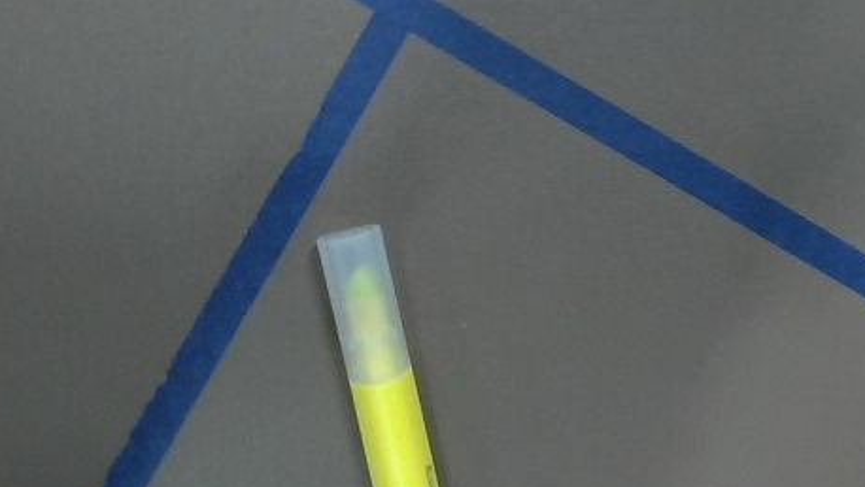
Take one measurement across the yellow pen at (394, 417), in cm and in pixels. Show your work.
Physical size ≈ 1.6 cm
Edge pixels: (358, 426), (422, 411)
Apparent size = √((422 − 358)² + (426 − 411)²) = 66 px
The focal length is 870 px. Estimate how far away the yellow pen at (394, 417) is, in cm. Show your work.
Depth = focal length × physical size ÷ apparent size = 870 × 1.6 ÷ 66 = 21.1 cm
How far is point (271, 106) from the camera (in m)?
0.213
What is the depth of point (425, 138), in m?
0.217
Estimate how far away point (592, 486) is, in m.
0.224
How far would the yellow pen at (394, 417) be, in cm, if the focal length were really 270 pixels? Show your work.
Depth = focal length × physical size ÷ apparent size = 270 × 1.6 ÷ 66 = 6.5 cm
